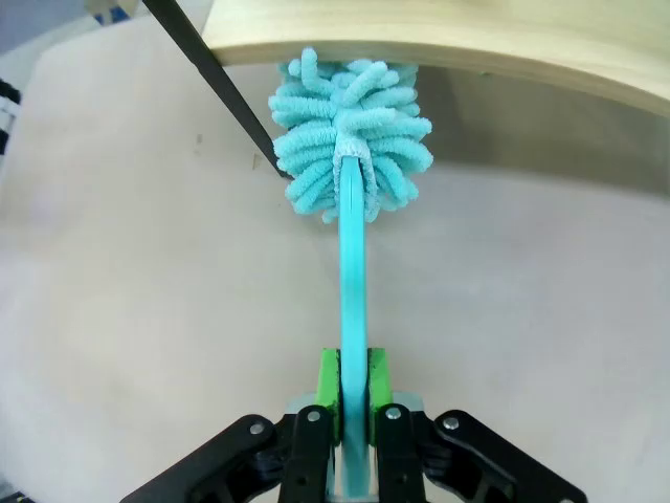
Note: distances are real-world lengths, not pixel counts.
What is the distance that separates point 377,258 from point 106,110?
31.6 centimetres

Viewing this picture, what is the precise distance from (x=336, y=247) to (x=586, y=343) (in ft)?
0.711

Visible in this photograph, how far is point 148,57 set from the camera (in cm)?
32.6

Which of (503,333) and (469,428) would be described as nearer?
(469,428)

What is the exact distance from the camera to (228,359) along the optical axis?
0.927 feet

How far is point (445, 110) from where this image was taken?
0.931 ft

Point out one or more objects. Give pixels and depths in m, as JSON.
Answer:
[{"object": "black shelf leg", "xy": [208, 74], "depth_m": 0.147}]

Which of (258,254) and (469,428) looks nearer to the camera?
(469,428)

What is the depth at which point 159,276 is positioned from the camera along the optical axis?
0.297 metres

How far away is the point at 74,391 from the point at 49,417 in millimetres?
63

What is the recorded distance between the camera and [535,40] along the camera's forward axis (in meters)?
0.118

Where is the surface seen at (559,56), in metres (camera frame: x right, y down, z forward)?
(0.090, -0.082, 0.116)

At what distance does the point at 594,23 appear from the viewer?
116 mm

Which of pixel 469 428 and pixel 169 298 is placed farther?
pixel 169 298

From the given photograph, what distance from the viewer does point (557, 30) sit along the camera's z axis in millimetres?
117

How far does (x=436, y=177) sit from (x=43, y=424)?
468mm

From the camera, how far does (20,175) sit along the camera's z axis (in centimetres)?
33.6

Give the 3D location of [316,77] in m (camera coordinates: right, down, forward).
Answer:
(-0.006, -0.067, 0.128)
